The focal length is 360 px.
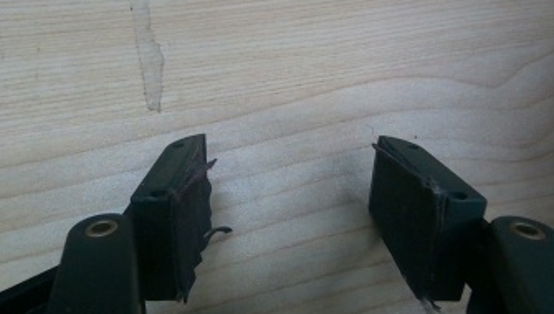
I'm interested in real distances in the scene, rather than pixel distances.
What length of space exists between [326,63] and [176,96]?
0.056m

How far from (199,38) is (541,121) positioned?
125 mm

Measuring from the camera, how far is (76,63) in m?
0.126

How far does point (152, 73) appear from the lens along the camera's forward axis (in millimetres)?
126

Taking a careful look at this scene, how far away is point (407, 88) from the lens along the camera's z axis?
0.426 ft

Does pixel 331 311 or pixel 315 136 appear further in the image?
pixel 315 136

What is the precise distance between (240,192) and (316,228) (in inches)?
0.98

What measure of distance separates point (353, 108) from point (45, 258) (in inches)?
4.15

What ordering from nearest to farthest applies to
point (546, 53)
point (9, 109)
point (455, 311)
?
point (455, 311) → point (9, 109) → point (546, 53)

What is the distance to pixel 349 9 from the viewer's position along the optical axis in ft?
0.478

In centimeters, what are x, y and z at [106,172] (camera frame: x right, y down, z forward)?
(-5.3, 0.5, 11.0)

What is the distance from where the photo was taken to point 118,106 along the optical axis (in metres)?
0.120

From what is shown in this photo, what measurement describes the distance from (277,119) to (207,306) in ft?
0.201

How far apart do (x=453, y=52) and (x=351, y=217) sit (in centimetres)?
7.9

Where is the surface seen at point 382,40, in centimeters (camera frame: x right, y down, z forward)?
(4.0, -4.5, 13.9)

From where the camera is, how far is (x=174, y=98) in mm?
123

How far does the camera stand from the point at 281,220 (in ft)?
0.347

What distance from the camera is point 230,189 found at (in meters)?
0.109

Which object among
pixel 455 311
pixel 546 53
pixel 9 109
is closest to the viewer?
pixel 455 311

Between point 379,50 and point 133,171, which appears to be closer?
point 133,171

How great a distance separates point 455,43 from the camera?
0.141 metres

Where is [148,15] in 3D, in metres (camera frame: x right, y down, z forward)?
(-0.051, -0.056, 0.138)

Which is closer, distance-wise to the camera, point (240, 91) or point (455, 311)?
point (455, 311)
